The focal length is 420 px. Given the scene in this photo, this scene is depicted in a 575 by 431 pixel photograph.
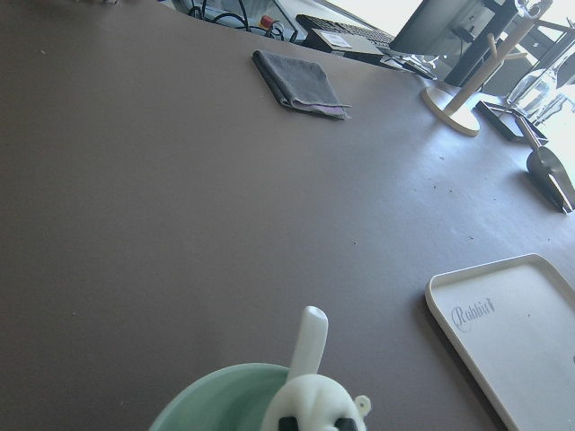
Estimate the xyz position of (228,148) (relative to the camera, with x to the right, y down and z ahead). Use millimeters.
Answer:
(-63, -74, 443)

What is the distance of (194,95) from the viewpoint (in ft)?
1.569

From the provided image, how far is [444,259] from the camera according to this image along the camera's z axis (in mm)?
498

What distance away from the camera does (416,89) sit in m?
0.898

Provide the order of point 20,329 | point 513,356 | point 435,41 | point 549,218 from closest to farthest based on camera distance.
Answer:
point 20,329 → point 513,356 → point 549,218 → point 435,41

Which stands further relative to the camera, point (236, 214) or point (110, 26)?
point (110, 26)

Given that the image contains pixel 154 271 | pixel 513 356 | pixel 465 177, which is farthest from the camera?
pixel 465 177

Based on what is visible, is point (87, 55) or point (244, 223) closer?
point (244, 223)

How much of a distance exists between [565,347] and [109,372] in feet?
1.657

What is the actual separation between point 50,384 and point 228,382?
98mm

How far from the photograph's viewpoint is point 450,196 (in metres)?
0.625

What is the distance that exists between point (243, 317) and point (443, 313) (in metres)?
0.206

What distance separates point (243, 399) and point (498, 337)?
0.331 meters

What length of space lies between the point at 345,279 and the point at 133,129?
0.244m

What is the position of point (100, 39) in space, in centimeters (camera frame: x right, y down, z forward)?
(-20.9, -19.8, 46.3)

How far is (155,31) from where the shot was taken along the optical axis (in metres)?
0.532

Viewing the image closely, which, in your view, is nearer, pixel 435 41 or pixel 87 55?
pixel 87 55

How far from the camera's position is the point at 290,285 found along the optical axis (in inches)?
13.97

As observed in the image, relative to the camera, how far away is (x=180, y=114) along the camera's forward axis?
17.40 inches

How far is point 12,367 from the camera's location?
0.730ft

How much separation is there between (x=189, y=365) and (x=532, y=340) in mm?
397

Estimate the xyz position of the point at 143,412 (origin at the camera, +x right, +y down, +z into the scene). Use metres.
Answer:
(-0.083, 0.111, 0.238)

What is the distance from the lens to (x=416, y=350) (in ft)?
1.231
